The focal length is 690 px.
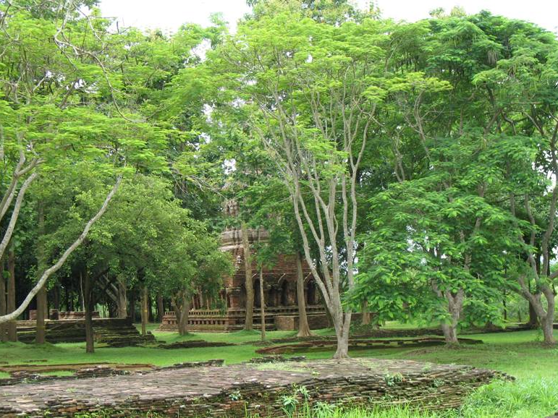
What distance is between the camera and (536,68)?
61.2 ft

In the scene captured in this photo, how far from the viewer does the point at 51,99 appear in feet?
48.8

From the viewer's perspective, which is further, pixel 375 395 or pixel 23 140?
pixel 23 140

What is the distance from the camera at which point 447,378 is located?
467 inches

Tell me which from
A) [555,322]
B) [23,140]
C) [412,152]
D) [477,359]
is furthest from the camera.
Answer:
[555,322]

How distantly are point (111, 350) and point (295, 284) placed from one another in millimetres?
15333

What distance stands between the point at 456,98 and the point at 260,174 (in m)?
9.30

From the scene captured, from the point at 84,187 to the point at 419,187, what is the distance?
11272mm

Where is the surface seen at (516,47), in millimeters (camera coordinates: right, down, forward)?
(6508, -4435, 19038)

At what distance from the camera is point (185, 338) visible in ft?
108

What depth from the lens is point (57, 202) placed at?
23738mm

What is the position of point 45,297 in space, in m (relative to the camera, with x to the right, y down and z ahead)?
(-9.43, 3.58, 27.91)

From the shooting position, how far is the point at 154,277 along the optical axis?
24.0 m

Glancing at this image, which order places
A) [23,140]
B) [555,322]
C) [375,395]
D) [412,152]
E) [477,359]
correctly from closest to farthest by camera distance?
1. [375,395]
2. [23,140]
3. [477,359]
4. [412,152]
5. [555,322]

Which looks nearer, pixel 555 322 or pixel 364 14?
pixel 364 14

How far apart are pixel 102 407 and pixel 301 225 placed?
10.2 meters

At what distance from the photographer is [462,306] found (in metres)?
17.2

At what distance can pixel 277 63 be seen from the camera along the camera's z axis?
1766 centimetres

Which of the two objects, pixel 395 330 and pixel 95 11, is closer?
pixel 95 11

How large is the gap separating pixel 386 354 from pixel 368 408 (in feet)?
34.7

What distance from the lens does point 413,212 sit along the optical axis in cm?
1851

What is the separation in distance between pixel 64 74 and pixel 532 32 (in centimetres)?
1298

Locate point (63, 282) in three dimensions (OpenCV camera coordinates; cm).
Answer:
(-1277, 435, 4096)
